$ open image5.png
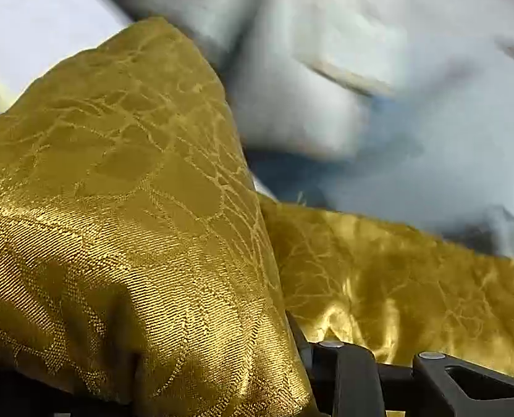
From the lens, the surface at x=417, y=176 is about 1.330 metres away.
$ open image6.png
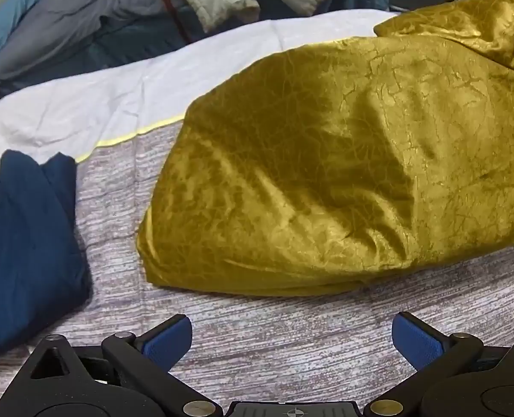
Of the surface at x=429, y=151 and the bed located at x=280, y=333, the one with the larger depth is the bed located at x=280, y=333.
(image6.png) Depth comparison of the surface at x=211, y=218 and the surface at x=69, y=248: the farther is the surface at x=69, y=248.
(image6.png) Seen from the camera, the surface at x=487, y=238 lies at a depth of 0.191 metres.
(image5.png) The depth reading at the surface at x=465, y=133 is 1.223 metres.
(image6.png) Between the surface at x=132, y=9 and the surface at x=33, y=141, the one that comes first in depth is the surface at x=33, y=141.
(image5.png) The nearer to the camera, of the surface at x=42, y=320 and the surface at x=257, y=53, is the surface at x=42, y=320.
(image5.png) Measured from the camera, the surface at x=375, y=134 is 0.810 metres away.
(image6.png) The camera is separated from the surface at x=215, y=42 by 0.507 metres.
